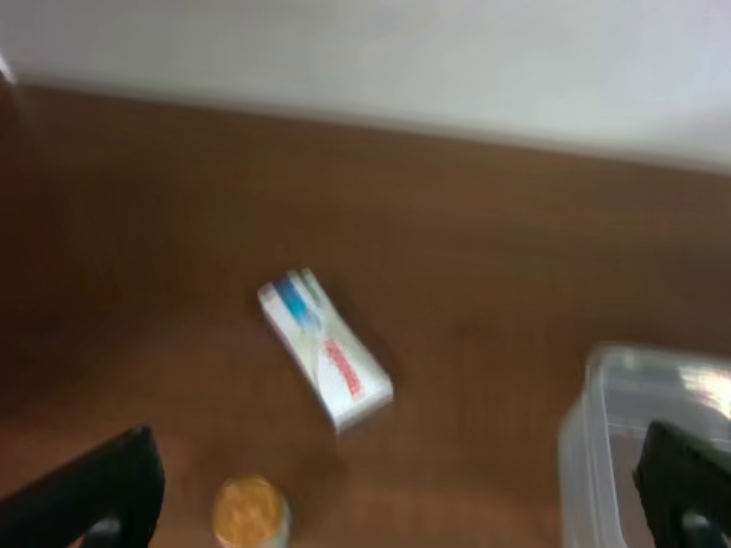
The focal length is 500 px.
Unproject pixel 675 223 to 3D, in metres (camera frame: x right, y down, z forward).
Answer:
(0.339, -0.056, 0.512)

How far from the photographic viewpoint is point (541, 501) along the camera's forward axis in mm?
340

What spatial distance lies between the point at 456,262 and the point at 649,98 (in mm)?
302

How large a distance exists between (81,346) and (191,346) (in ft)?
0.281

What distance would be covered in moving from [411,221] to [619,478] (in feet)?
0.962

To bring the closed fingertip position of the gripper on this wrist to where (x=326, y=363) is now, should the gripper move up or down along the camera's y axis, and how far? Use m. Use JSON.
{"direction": "down", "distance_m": 0.032}

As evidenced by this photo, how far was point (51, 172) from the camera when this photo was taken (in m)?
0.537

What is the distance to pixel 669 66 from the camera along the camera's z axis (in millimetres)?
499

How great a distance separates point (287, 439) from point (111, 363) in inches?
6.10

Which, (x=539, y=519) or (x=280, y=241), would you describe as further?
(x=280, y=241)

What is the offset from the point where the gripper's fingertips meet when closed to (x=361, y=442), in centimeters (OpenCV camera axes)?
(-0.9, 9.0, 27.1)

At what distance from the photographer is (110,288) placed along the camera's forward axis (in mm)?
448

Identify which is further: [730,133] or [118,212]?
[730,133]

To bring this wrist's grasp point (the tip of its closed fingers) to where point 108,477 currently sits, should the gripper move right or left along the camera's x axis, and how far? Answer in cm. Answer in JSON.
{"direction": "left", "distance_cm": 4.8}

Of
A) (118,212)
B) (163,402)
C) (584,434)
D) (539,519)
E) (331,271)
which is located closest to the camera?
(584,434)

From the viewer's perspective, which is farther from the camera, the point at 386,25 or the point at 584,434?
the point at 386,25

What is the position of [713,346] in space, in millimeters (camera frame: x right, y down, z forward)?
(313, 65, 418)

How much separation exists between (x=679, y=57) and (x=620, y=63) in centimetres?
5.9

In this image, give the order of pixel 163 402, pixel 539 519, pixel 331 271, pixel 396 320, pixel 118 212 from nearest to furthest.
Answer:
pixel 539 519 < pixel 163 402 < pixel 396 320 < pixel 331 271 < pixel 118 212

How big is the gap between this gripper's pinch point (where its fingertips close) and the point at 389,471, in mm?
279

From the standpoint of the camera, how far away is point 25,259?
0.467 m

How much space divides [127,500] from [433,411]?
0.316m

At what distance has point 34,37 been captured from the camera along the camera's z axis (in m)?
0.602

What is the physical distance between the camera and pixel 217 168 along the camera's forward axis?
547mm

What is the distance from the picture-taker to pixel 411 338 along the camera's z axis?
421mm

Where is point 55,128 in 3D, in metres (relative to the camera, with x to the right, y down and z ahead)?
(-0.347, -0.164, 0.582)

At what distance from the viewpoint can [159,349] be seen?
1.352ft
